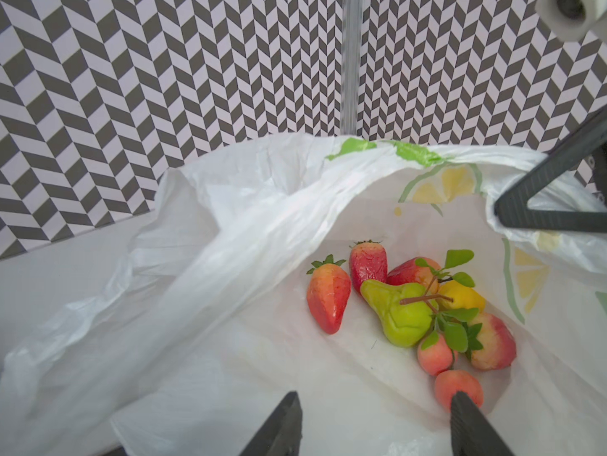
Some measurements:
Pixel (550, 16) and the fake fruits at (399, 314) sit about 250 mm from each other.
Going straight from pixel (161, 47) to pixel (308, 76) covers 268 mm.
Relative to the camera, the fake fruits at (399, 314) sits at a depth of 285 mm.
Pixel (447, 83) appears at a camera distance of 523 mm.
Pixel (161, 47) has a depth from the camera of 473 mm.
Between pixel (135, 21) and pixel (308, 76), the one lying at greater depth is pixel (308, 76).
Seen from the camera, pixel (548, 75) lies further off than pixel (550, 16) by about 264 mm.
The segment joining pixel (396, 446) and pixel (447, 83) has a length of 578 mm.
